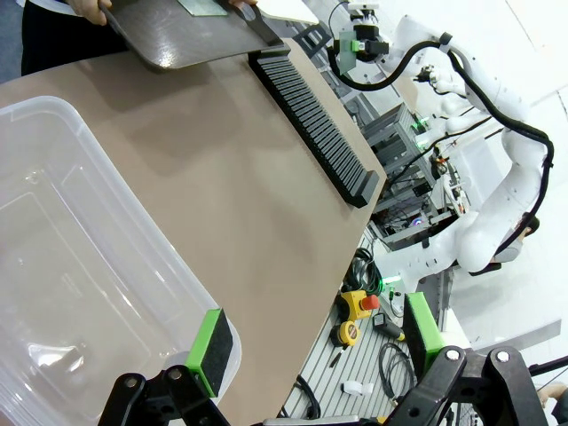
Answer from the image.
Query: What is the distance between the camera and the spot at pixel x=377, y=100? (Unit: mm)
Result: 2636 millimetres.
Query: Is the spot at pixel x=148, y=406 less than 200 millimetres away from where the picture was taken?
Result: Yes.
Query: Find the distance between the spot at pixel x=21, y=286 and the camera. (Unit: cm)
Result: 24.7 centimetres.
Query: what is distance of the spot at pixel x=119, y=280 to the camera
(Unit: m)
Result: 0.337 metres.
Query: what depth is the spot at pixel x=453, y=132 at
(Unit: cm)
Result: 235.0 centimetres.
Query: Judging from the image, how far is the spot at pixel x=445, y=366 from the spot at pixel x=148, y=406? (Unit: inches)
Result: 3.7 inches.
